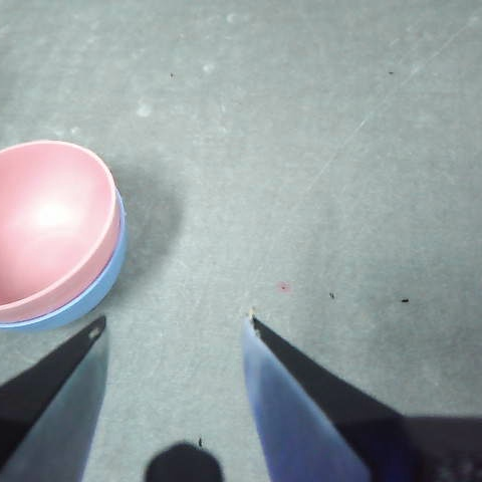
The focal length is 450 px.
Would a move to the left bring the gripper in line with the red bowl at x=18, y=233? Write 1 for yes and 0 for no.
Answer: 1
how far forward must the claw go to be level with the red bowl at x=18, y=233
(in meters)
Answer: 0.266 m.
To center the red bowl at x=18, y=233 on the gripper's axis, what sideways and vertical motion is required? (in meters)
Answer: Left: 0.138 m, then down: 0.065 m.
